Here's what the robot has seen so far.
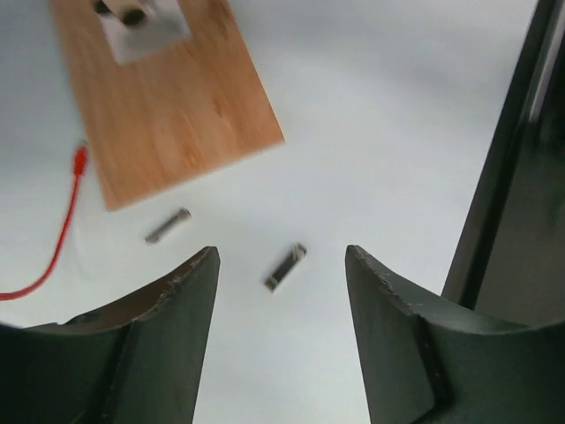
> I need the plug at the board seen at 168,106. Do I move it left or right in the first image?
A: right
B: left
A
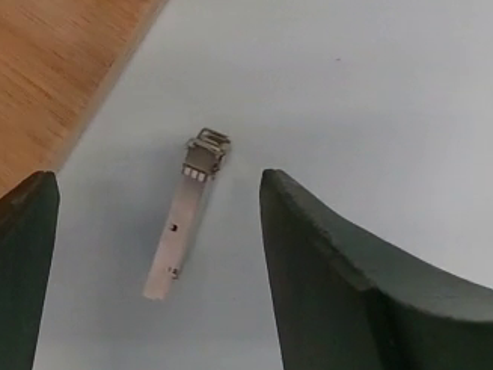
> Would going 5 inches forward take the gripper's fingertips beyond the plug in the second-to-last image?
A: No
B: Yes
A
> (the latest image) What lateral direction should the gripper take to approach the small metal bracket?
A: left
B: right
B
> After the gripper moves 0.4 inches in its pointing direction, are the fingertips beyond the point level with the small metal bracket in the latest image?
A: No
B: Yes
A
